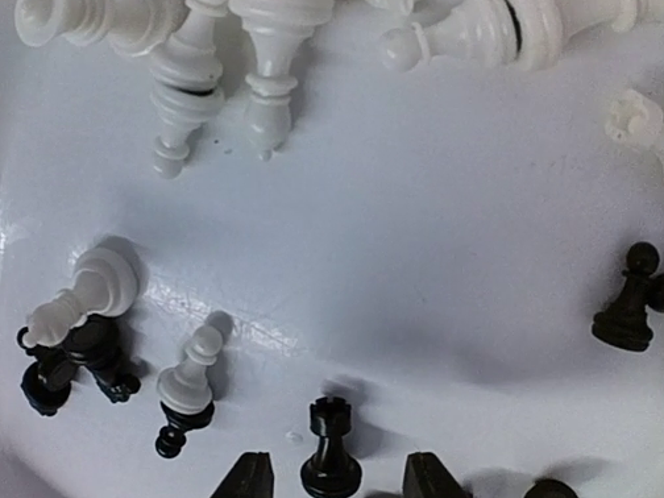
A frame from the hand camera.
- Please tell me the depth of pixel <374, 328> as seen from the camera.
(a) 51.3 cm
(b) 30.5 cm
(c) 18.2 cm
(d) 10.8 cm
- (d) 10.8 cm
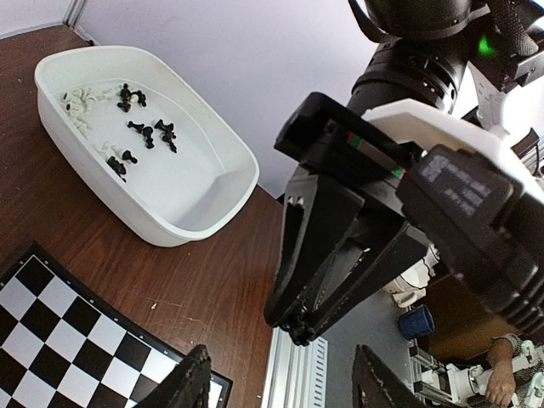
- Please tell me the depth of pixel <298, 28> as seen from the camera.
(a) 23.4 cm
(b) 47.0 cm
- (b) 47.0 cm
